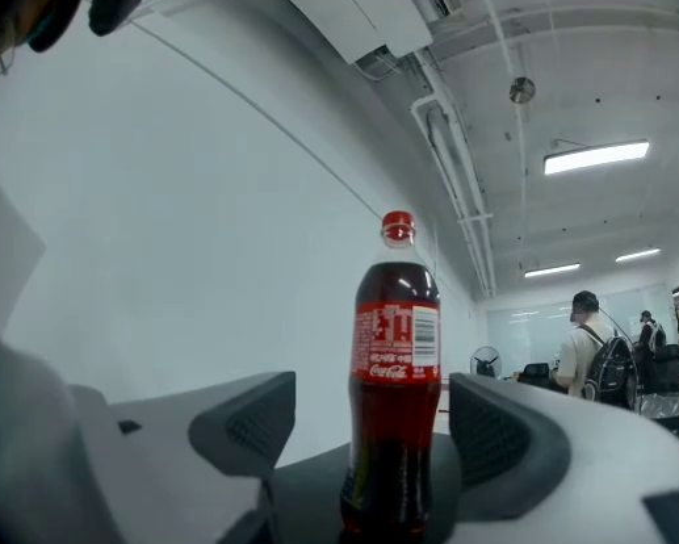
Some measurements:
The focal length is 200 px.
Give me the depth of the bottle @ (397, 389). roughly 3.8 inches
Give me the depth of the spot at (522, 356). roughly 140.0 inches
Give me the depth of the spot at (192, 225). roughly 17.8 inches
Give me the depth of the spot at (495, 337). roughly 163.0 inches
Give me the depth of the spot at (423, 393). roughly 3.8 inches
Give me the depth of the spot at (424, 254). roughly 70.0 inches
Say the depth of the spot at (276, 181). roughly 26.3 inches
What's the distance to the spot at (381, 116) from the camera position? roughly 57.6 inches
